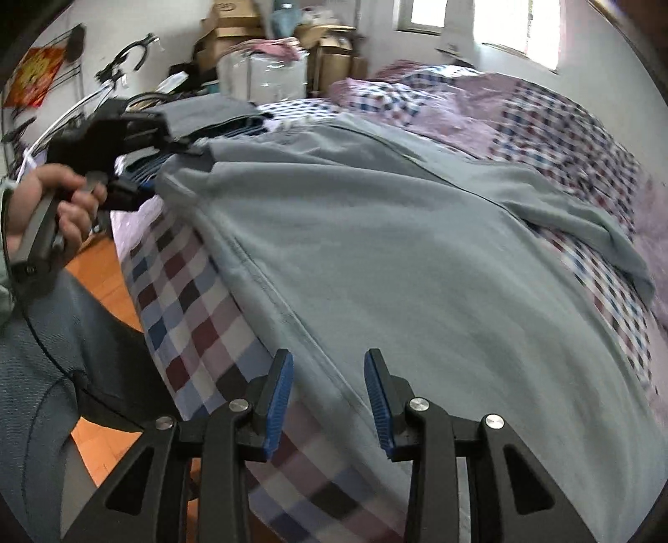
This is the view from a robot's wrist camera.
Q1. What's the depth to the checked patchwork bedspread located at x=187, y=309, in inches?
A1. 7.6

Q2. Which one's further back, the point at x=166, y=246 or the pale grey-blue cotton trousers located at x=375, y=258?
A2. point at x=166, y=246

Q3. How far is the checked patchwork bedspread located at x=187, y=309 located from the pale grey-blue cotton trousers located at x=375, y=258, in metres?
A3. 0.159

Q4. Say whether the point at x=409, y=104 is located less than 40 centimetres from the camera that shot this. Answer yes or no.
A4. No

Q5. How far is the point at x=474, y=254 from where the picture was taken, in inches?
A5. 7.3

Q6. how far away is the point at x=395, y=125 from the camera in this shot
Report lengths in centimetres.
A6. 59.3

